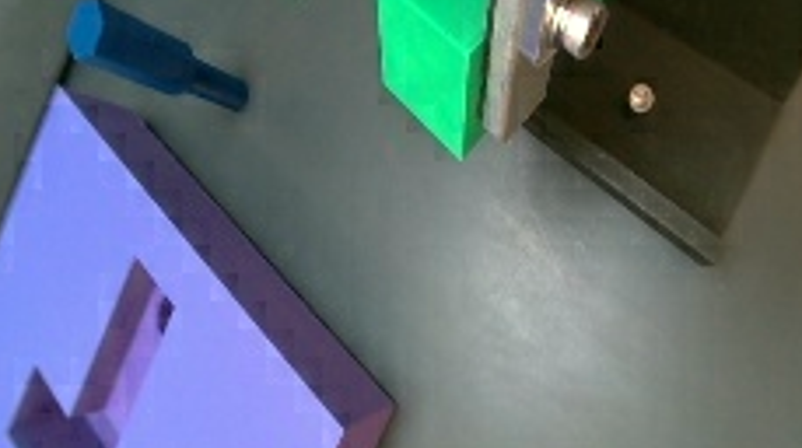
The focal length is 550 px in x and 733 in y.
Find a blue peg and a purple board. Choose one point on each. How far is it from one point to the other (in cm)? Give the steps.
Blue peg: at (99, 36), depth ~ 23.6 cm
Purple board: at (169, 425), depth ~ 25.6 cm
Offset across the image ~ 13.5 cm
Depth offset = 25.6 - 23.6 = 2.0 cm
Straight-line distance = sqrt(offset across the image**2 + depth offset**2) = sqrt(13.5**2 + 2.0**2) = 13.6 cm
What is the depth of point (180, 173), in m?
0.32
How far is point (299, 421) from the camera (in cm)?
23.0
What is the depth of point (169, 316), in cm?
29.2
